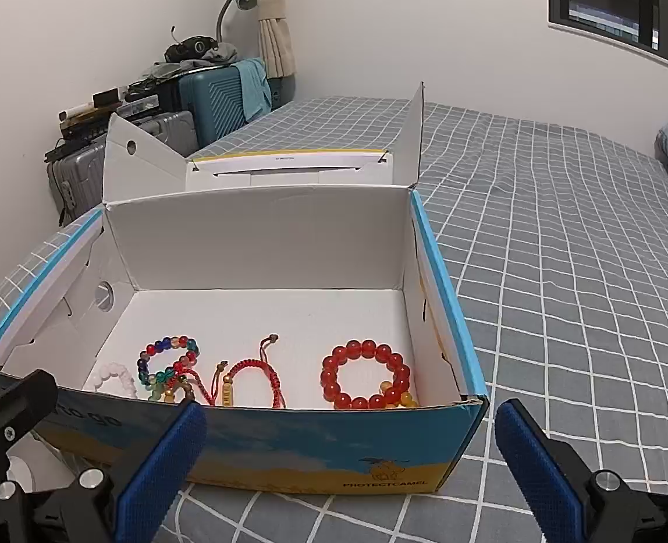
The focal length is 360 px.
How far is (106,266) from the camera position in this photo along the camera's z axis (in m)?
0.34

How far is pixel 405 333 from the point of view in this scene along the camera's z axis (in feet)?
1.07

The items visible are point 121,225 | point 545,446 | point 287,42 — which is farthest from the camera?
point 287,42

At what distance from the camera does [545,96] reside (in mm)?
963

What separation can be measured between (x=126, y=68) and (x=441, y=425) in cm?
132.6

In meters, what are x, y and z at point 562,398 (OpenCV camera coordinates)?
(0.195, 0.105, 0.245)

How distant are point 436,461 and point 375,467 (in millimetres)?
34

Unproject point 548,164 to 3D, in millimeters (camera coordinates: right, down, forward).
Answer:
(563, -298, 803)

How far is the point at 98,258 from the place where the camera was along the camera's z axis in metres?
0.32

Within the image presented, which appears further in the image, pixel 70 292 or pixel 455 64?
pixel 455 64

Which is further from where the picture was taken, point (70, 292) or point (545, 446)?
point (70, 292)

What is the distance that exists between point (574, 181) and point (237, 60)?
117.5cm

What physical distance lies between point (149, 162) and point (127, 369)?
0.951 feet

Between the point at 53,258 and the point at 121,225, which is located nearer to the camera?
the point at 53,258

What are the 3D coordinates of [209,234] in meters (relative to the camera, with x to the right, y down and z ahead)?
(-0.128, -0.040, 0.354)

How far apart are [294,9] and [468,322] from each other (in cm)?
140.3

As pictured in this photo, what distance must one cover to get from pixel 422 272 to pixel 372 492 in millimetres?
160

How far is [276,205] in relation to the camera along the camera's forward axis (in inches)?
13.16

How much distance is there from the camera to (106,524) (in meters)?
0.05

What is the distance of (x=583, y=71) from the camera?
84.4 cm

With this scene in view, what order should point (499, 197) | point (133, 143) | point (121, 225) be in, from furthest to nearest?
point (499, 197) > point (133, 143) > point (121, 225)

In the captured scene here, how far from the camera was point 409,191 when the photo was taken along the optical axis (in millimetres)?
319

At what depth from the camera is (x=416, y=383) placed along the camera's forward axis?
0.902ft
